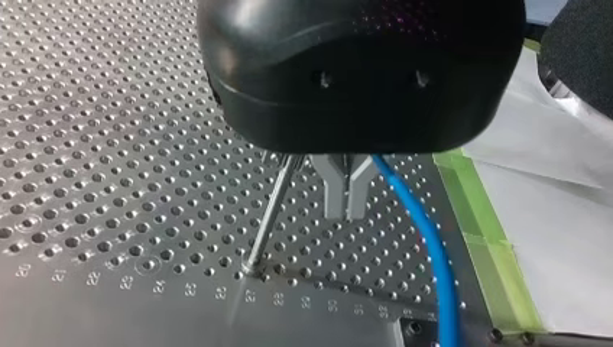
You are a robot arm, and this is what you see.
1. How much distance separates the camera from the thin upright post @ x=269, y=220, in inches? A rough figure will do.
About 11 inches.
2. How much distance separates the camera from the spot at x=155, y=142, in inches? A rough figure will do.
About 15 inches.
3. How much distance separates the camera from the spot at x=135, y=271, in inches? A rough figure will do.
About 11 inches.
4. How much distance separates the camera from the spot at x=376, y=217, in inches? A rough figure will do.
About 16 inches.
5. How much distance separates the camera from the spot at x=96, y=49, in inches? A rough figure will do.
About 17 inches.
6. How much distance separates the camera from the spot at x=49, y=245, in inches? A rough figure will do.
About 11 inches.
